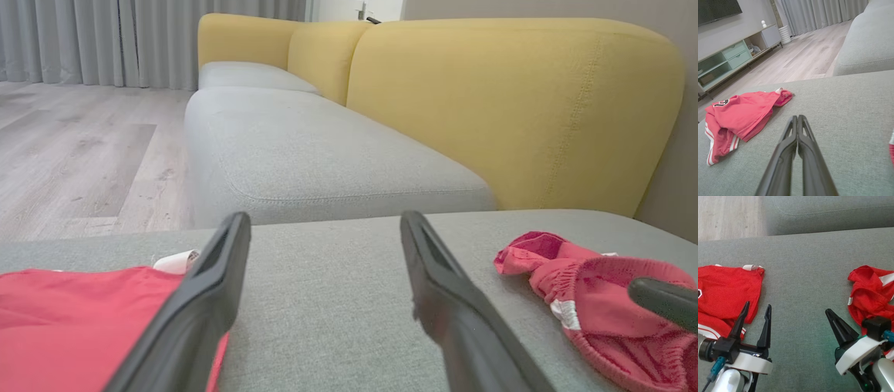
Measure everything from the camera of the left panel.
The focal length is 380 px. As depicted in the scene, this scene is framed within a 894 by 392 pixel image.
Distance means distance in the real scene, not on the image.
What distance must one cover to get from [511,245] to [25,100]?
301.8 cm

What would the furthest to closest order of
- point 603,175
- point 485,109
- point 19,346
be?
point 485,109 → point 603,175 → point 19,346

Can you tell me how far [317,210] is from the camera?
61.2 cm

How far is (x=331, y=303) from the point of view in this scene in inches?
11.58

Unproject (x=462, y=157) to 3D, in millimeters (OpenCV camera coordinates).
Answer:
(283, -94, 960)

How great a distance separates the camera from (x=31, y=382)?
159 mm

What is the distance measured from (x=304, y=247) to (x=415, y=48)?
38.78 inches

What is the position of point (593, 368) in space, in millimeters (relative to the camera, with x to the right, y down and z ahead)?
(170, 120, 267)

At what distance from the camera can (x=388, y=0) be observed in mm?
1945

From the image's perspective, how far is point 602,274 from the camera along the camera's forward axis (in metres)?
0.282

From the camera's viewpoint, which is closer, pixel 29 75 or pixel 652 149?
pixel 652 149

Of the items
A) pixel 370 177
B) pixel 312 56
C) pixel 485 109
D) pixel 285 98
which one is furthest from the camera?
pixel 312 56

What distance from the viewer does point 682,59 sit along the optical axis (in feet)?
2.637

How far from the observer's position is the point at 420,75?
3.740 feet

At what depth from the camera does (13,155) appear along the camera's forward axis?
56.03 inches

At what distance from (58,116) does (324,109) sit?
1.823 meters

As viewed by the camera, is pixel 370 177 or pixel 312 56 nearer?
pixel 370 177

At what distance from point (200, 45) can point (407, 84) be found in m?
2.012

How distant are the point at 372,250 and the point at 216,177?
0.421 meters

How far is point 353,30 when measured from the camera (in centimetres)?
166.8

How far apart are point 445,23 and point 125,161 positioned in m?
1.346

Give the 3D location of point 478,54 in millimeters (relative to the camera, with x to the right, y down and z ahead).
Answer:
(312, -341, 920)

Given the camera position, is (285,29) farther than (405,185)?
Yes
